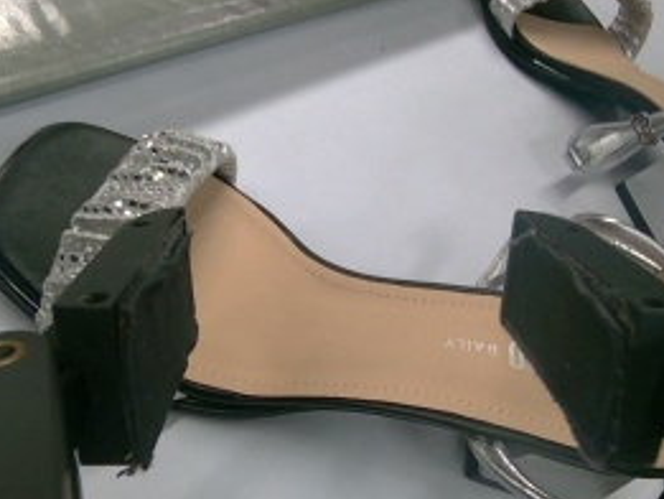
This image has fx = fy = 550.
[request] Along the viewing direction, how far away is the surface at (563, 423)?
[reply] It's roughly 0.158 m from the lens.
[request] Tell me the distance from the viewpoint to the surface at (622, 367).
[reply] I'd say 0.075 m.
[request] Say the depth of the surface at (263, 484).
[reply] 0.172 m, roughly.
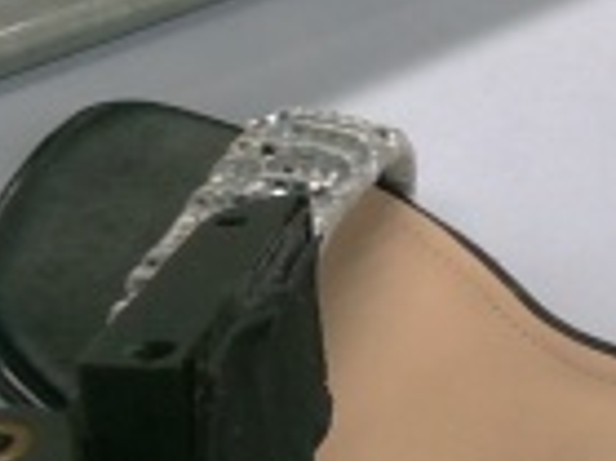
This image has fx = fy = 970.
[request] Along the viewing direction, how far away is the surface at (507, 383)?
[reply] It's roughly 0.182 m from the lens.
[request] Tell me the distance from the viewpoint to the surface at (502, 188).
[reply] I'd say 0.239 m.
[request] Say the depth of the surface at (73, 197).
[reply] 0.214 m, roughly.
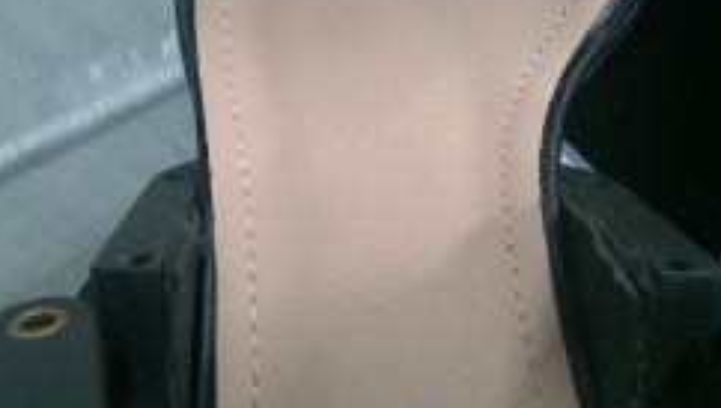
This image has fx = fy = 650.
[request] Along the viewing direction, how far away is the surface at (323, 132)?
[reply] It's roughly 0.088 m from the lens.
[request] Tell me the distance from the viewpoint to the surface at (436, 135).
[reply] I'd say 0.089 m.
[request] Say the depth of the surface at (353, 278).
[reply] 0.084 m, roughly.
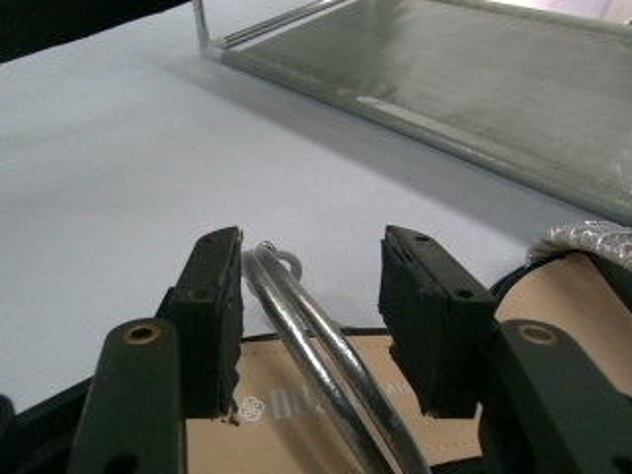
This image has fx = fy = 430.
[request] Along the viewing direction, how far away is the surface at (324, 295)?
[reply] It's roughly 0.211 m from the lens.
[request] Tell me the distance from the viewpoint to the surface at (261, 190).
[reply] I'd say 0.268 m.
[request] Say the depth of the surface at (459, 206).
[reply] 0.255 m, roughly.
